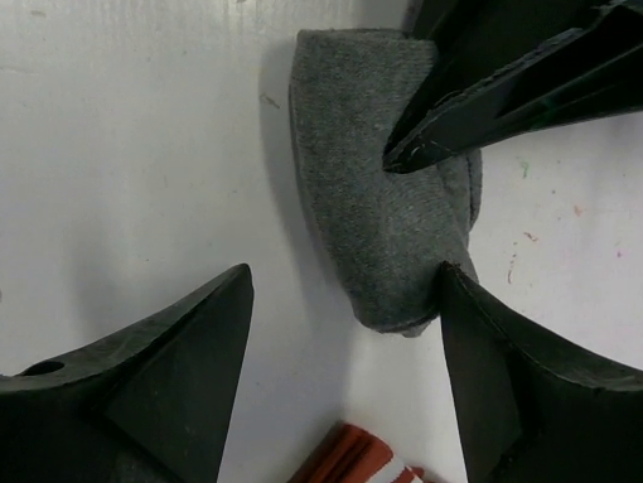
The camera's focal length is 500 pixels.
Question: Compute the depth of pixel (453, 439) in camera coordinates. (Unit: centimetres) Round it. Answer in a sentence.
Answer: Its depth is about 23 centimeters.

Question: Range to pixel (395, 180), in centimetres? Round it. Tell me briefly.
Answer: 15 centimeters, roughly.

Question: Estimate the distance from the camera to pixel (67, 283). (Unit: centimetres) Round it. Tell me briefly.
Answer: Maybe 15 centimeters.

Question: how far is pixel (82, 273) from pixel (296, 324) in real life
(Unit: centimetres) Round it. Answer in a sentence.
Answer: It comes to 7 centimeters.

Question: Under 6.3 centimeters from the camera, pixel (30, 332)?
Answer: no

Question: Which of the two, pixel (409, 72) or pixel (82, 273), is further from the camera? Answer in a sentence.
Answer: That's pixel (82, 273).

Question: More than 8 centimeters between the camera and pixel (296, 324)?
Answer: yes

